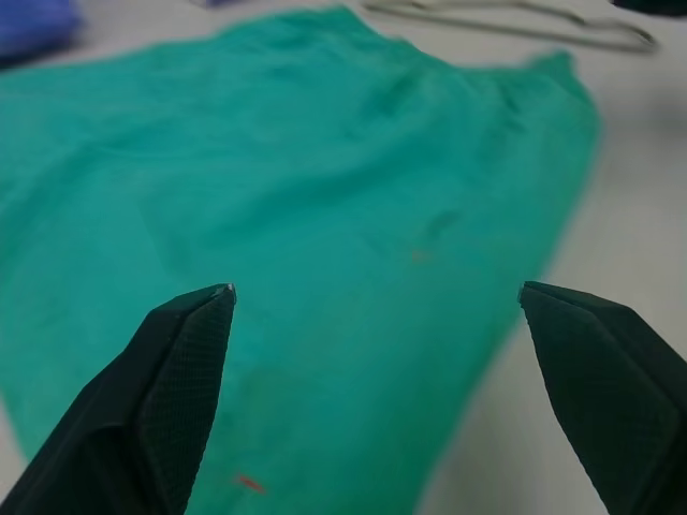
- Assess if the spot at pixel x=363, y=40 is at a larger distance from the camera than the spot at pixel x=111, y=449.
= Yes
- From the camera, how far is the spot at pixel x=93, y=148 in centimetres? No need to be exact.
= 27
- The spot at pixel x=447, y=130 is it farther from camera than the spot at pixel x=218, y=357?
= Yes
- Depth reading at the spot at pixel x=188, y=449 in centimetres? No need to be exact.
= 7
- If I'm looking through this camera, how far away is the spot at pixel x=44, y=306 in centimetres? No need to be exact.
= 19
